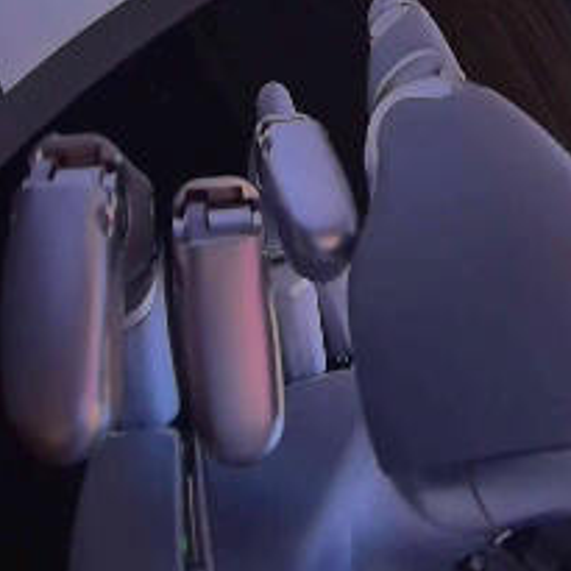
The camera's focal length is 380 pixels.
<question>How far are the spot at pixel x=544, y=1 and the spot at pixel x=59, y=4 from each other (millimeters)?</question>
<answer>Around 2277 millimeters.</answer>
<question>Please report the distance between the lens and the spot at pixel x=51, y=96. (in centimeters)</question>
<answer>Estimated at 26.2 centimeters.</answer>
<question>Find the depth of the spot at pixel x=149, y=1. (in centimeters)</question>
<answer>27.1 centimeters from the camera.</answer>
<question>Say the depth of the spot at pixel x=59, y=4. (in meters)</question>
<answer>Looks like 0.184 meters.</answer>
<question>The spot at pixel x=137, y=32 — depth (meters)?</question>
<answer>0.295 meters or so.</answer>
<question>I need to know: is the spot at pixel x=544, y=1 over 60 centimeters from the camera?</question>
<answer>yes</answer>
